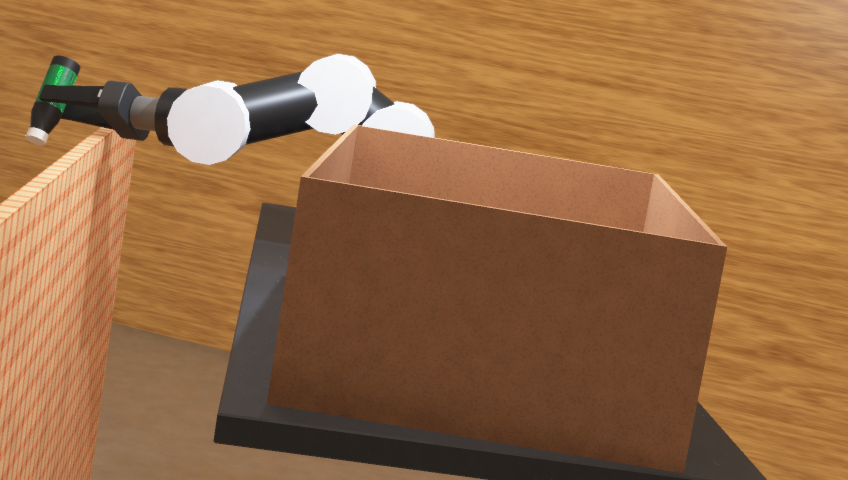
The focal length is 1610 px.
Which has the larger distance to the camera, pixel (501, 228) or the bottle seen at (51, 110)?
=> The bottle seen at (51, 110) lies farther out.
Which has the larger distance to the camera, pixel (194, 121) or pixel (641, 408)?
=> Pixel (194, 121) lies farther out.
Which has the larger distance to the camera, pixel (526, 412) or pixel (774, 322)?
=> Pixel (774, 322) lies farther out.
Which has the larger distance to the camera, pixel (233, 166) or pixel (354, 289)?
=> Pixel (233, 166) lies farther out.
